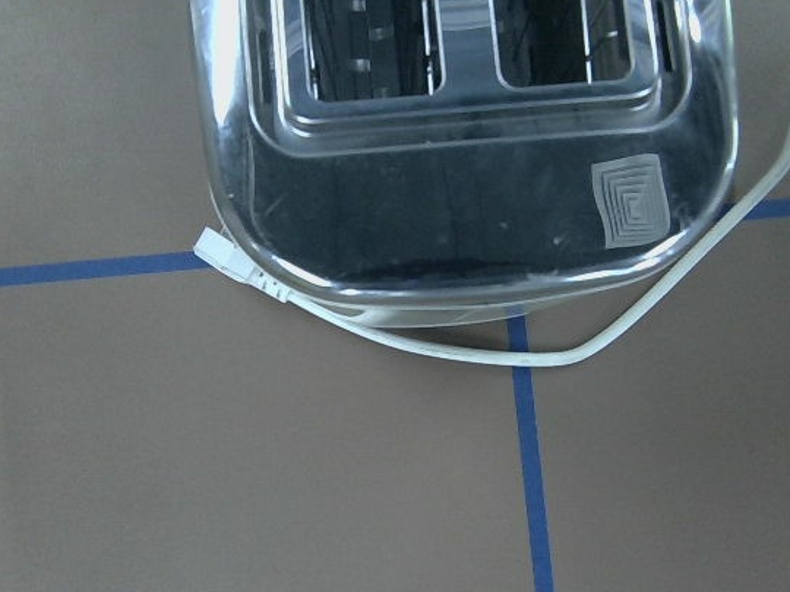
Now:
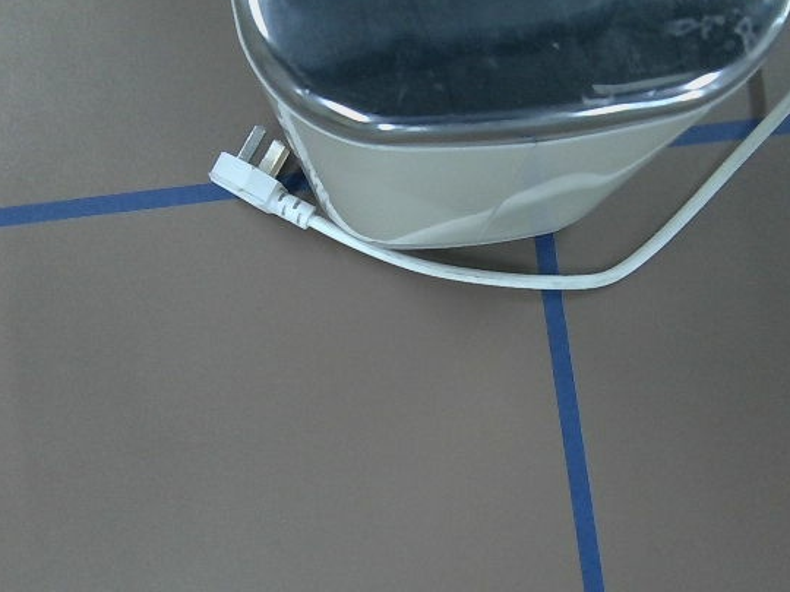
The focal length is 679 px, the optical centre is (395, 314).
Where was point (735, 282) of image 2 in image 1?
[696, 363]
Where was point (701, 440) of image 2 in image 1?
[657, 514]
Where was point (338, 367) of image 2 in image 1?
[314, 434]
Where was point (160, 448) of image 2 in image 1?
[141, 506]
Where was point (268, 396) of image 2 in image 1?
[246, 460]
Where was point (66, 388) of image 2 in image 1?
[52, 446]
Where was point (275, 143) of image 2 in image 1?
hidden
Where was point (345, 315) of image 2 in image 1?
[322, 383]
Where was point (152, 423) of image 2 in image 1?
[134, 482]
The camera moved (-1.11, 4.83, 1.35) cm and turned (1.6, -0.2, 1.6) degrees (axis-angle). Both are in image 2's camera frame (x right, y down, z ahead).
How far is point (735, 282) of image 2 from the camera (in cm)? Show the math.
Match in image 1: (696, 363)
Lens distortion: small
With the camera's turn undone = (696, 363) rotated by (-1.6, 0.2, -1.6) degrees = (701, 374)
Shift in y = 374 - 282 = 92 px
Pixels from centre = 374 - 314 = 60 px
Depth = (focal length * move down - pixels from centre * move ahead) / shift = (679 * 4.83 - 60 * 1.35) / 92 = (3279.57 - 81) / 92 = 3198.57 / 92 = 34.8 cm
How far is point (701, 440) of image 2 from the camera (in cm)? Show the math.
Match in image 1: (657, 514)
Lens distortion: small
With the camera's turn undone = (657, 514) rotated by (-1.6, 0.2, -1.6) degrees = (668, 528)
Shift in y = 528 - 440 = 88 px
Pixels from centre = 528 - 314 = 214 px
Depth = (focal length * move down - pixels from centre * move ahead) / shift = (679 * 4.83 - 214 * 1.35) / 88 = (3279.57 - 288.9) / 88 = 2990.67 / 88 = 34.0 cm
